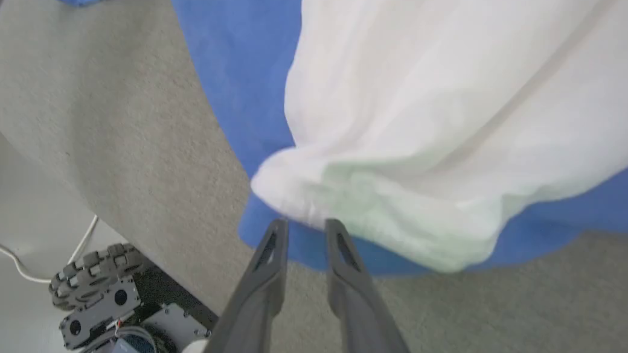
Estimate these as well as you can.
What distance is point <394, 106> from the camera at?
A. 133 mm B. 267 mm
A. 133 mm
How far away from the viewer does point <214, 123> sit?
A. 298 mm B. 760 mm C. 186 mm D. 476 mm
C. 186 mm
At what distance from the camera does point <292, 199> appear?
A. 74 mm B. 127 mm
B. 127 mm
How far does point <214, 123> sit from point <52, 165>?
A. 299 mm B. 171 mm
B. 171 mm
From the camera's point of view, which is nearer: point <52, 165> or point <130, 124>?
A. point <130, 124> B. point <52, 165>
A. point <130, 124>
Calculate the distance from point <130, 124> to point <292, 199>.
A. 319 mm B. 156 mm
B. 156 mm
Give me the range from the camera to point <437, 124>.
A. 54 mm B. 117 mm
B. 117 mm
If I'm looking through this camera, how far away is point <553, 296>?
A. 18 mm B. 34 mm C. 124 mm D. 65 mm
C. 124 mm
